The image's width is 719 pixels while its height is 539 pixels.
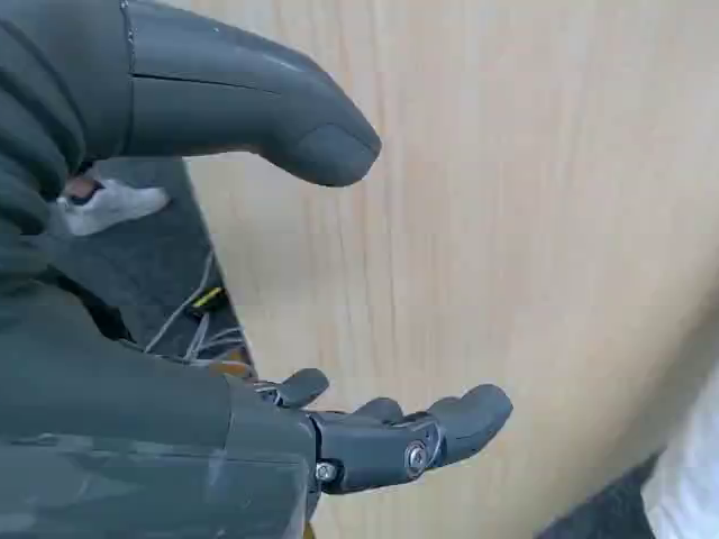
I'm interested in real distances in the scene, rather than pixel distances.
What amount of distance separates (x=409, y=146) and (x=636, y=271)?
0.823ft

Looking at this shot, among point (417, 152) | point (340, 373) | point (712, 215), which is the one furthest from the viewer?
point (712, 215)

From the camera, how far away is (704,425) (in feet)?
1.449

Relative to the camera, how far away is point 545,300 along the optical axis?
344mm

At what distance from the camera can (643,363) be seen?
0.478 meters

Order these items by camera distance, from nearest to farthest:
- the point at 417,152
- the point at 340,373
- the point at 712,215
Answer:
the point at 417,152 → the point at 340,373 → the point at 712,215

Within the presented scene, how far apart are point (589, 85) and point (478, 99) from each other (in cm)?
7.3

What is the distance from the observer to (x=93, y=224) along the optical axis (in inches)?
51.57

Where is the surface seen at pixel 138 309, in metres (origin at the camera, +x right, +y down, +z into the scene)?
(-0.493, 0.089, 1.106)

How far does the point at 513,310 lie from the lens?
332mm

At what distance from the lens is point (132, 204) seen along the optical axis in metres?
1.351

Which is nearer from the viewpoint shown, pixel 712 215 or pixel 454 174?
pixel 454 174

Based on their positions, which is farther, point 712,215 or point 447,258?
point 712,215

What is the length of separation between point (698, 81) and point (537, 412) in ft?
0.949

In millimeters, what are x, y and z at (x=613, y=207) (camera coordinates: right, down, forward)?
(171, -42, 319)

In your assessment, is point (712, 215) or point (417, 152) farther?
point (712, 215)

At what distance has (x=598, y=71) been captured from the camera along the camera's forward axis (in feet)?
0.823

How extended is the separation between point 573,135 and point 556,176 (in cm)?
2.5

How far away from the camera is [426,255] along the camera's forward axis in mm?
270

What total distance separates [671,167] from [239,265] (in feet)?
0.962

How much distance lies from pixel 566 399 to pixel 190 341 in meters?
0.798

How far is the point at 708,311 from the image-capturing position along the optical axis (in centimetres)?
47.7

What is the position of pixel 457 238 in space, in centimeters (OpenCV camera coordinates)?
(5.6, -1.7, 27.4)
